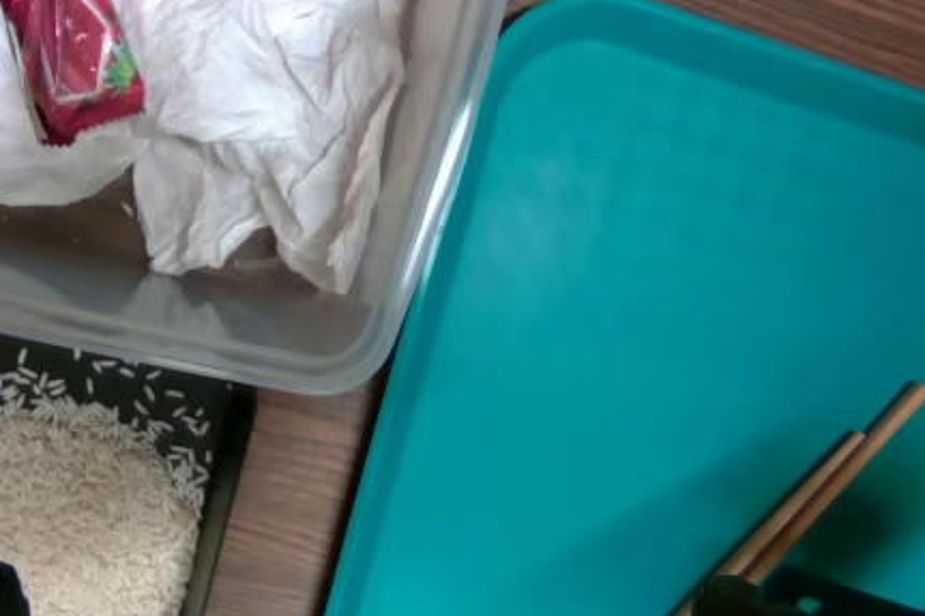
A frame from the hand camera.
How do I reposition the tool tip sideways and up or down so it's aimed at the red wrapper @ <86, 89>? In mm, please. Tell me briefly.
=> Approximately 87 millimetres to the left and 51 millimetres up.
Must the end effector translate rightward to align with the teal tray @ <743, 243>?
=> Yes
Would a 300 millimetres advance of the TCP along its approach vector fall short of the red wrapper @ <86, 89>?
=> No
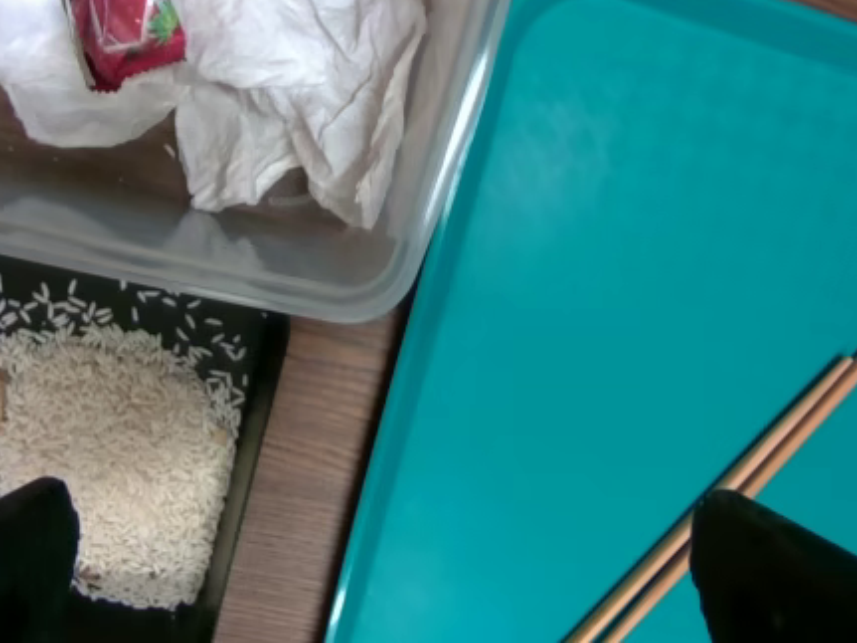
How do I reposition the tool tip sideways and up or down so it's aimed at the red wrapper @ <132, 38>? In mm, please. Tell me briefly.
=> Approximately 87 millimetres to the left and 51 millimetres up.
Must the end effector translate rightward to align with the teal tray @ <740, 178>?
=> Yes
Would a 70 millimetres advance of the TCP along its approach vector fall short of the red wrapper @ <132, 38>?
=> Yes
